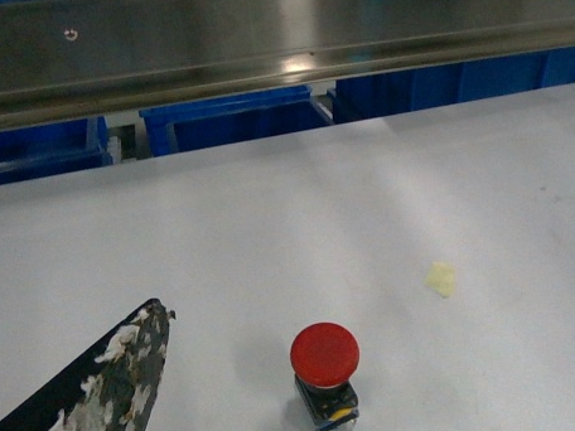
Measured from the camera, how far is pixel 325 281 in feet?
1.33

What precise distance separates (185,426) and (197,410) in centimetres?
1.2

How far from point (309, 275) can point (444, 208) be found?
14.9 centimetres

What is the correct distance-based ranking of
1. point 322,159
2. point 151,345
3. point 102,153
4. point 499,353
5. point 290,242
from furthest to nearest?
point 102,153, point 322,159, point 290,242, point 499,353, point 151,345

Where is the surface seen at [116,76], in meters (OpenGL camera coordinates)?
(-0.141, 0.117, -0.437)

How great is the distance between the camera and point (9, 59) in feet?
1.33

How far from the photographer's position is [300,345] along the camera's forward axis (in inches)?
11.05

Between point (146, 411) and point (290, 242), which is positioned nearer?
point (146, 411)

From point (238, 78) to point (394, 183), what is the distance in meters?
0.18

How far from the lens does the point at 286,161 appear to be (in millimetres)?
525

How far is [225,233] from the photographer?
45.2 centimetres

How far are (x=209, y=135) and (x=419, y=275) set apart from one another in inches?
30.78

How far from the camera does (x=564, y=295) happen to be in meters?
0.39

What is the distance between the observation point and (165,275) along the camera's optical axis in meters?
0.42

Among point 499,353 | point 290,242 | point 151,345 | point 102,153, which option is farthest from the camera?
point 102,153

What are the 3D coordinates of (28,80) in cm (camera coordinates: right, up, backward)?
(-20.2, 10.7, -41.9)

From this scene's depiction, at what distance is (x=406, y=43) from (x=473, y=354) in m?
0.30

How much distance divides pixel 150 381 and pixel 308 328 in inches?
7.86

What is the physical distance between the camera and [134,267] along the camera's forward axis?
0.43 m

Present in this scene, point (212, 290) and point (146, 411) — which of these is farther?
point (212, 290)

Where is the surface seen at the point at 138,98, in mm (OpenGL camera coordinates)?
(-128, 102, -455)

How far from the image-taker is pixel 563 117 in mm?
576

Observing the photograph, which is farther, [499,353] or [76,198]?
[76,198]
